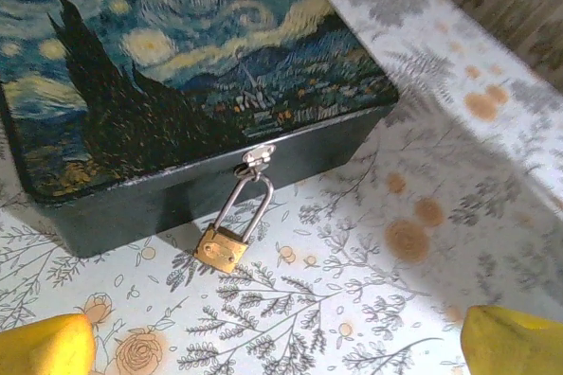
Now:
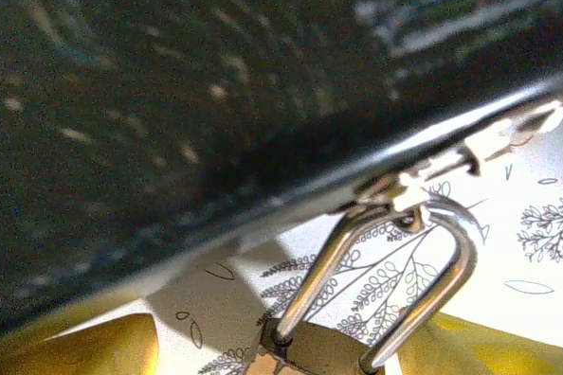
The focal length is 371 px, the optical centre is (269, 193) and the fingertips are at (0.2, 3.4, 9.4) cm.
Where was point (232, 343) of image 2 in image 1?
[188, 247]
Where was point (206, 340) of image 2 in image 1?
[178, 245]
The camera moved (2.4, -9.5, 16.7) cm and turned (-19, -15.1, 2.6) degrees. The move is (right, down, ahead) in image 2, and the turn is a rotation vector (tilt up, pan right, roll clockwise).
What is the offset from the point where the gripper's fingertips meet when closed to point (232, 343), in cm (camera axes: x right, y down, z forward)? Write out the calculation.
Same point in image 1: (188, 247)
Lens distortion: small
Without the rotation = (188, 247) rotated by (19, 15.1, -2.6) degrees = (287, 124)
Shift in y = 124 - 343 = -219 px
Pixels from centre = 124 - 193 = -69 px
Depth = (focal length · move down - pixels from centre · move ahead) / shift = (371 · (-9.5) - (-69) · 16.7) / (-219) = (-3524.5 - (-1152.3)) / (-219) = -2372.2 / (-219) = 10.8 cm
Right of the camera = (x - centre x) · depth / focal length = (232 - 269) · 10.8 / 371 = -1.1 cm
Down from the camera = (y - centre y) · depth / focal length = (343 - 193) · 10.8 / 371 = 4.4 cm
Offset = (right, down, depth) - fingertips = (-1.1, 4.4, 10.8) - (0.2, 3.4, 9.4) = (-1.3, 1.0, 1.4) cm
Between the fingers? maybe
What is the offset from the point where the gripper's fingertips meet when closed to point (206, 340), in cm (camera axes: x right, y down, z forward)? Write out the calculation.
Same point in image 1: (178, 245)
Lens distortion: small
Without the rotation = (178, 245) rotated by (19, 15.1, -2.6) degrees = (278, 122)
Shift in y = 122 - 340 = -218 px
Pixels from centre = 122 - 193 = -71 px
Depth = (focal length · move down - pixels from centre · move ahead) / shift = (371 · (-9.5) - (-71) · 16.7) / (-218) = (-3524.5 - (-1185.7)) / (-218) = -2338.8 / (-218) = 10.7 cm
Right of the camera = (x - centre x) · depth / focal length = (206 - 269) · 10.7 / 371 = -1.8 cm
Down from the camera = (y - centre y) · depth / focal length = (340 - 193) · 10.7 / 371 = 4.2 cm
Offset = (right, down, depth) - fingertips = (-1.8, 4.2, 10.7) - (0.2, 3.4, 9.4) = (-2.0, 0.8, 1.3) cm
Between the fingers? maybe
